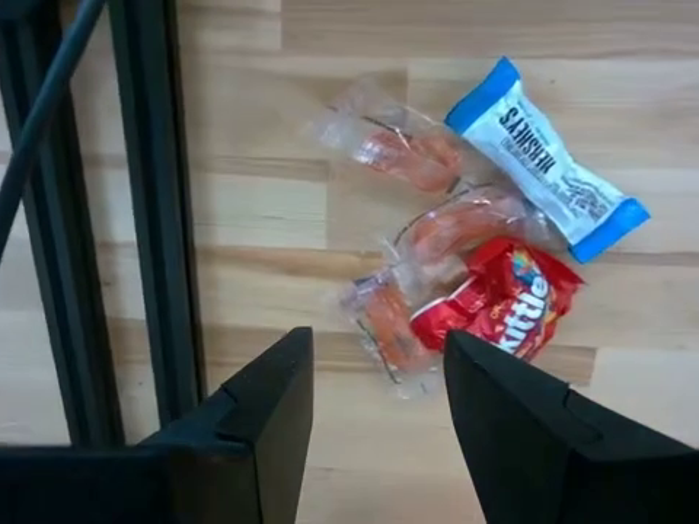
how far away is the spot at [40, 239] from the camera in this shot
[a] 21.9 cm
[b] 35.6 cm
a

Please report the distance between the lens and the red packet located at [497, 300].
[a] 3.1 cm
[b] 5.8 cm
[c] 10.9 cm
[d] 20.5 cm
d

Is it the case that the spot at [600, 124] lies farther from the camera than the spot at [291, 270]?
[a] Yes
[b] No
b

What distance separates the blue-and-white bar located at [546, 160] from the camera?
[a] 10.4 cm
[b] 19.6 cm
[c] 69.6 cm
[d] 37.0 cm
b

